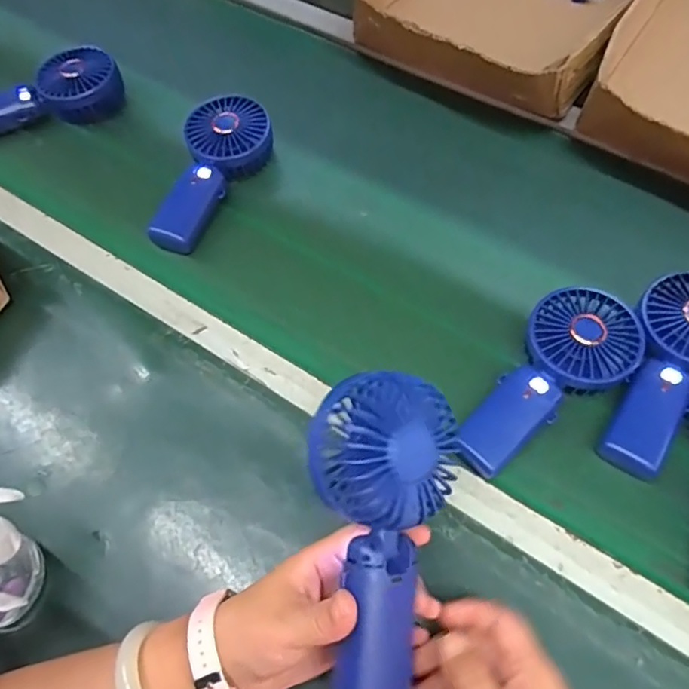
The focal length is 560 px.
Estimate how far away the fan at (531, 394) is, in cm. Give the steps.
Edge pixels: (458, 450), (637, 317)
Real size ≈ 18.2 cm
Size in pixels = √((637 − 458)² + (450 − 317)²) = 223 px
Depth = focal length × real size / size in pixels = 560 × 18.2 / 223 = 45.7 cm
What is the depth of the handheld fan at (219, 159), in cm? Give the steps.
Edge pixels: (241, 95), (184, 254)
Real size ≈ 17.3 cm
Size in pixels = √((241 − 184)² + (254 − 95)²) = 169 px
Depth = focal length × real size / size in pixels = 560 × 17.3 / 169 = 57.3 cm
